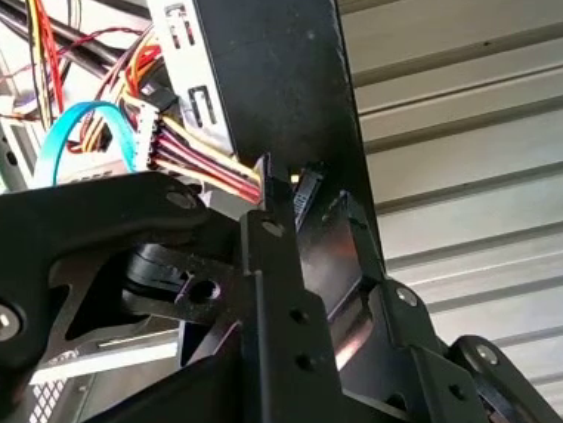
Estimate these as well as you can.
The actual distance between the spot at (356, 55) and the spot at (49, 19) is close to 6.3 inches.
In this photo, of the spot at (49, 19) and the spot at (212, 218), the more distant one is the spot at (49, 19).
The spot at (522, 83) has a depth from the camera of 13.3 inches.
Of the two, the spot at (345, 212) and the spot at (356, 55), the one nearest the camera is the spot at (345, 212).
The distance from the spot at (212, 218) to the spot at (345, 212) is 1.9 inches.
Comparing how far the spot at (56, 138) and the spot at (300, 34) are from the camera, the nearer is the spot at (300, 34).
